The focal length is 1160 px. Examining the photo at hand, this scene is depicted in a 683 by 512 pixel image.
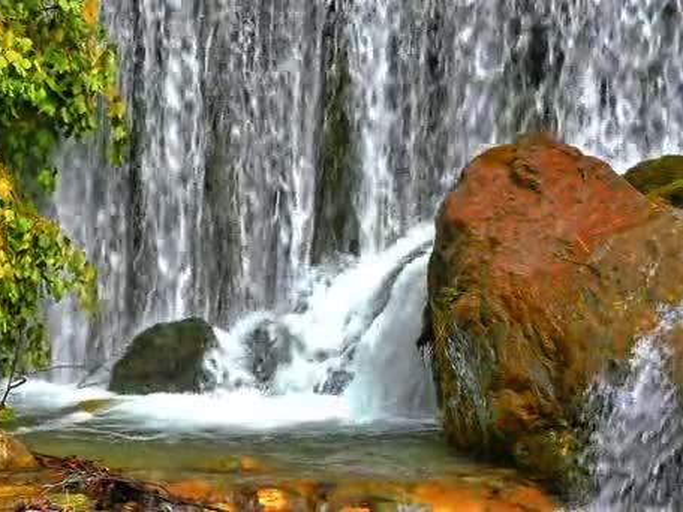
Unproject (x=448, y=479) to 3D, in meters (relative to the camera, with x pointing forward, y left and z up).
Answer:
(5.86, -0.54, -1.13)

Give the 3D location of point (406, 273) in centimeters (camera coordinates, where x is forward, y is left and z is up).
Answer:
(888, -50, -13)

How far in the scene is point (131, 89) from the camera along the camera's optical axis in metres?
10.9

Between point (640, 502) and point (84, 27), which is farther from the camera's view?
point (84, 27)

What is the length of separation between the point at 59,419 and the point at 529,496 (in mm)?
3462

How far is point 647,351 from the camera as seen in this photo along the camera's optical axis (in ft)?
20.0

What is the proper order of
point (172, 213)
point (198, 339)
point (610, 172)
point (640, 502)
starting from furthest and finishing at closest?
1. point (172, 213)
2. point (198, 339)
3. point (610, 172)
4. point (640, 502)

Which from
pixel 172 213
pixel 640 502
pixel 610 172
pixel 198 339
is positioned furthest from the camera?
pixel 172 213

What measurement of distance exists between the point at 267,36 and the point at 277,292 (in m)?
2.56

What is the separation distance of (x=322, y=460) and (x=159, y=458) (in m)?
0.90

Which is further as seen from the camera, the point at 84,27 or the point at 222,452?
the point at 84,27

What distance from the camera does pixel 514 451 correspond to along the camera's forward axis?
6.06 meters

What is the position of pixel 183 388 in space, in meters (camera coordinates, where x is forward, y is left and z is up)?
(8.70, 1.18, -0.99)

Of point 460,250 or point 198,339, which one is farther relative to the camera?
point 198,339

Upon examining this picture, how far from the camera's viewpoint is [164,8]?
1108 cm

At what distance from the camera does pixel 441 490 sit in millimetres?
5712

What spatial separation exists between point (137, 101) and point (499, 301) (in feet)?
18.4

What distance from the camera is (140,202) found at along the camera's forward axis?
425 inches

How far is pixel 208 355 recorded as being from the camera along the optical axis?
905 cm

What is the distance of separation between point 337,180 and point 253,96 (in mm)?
1154

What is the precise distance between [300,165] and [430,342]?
4.32 m

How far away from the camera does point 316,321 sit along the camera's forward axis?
9.94 m

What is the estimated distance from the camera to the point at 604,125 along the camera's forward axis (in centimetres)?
1128
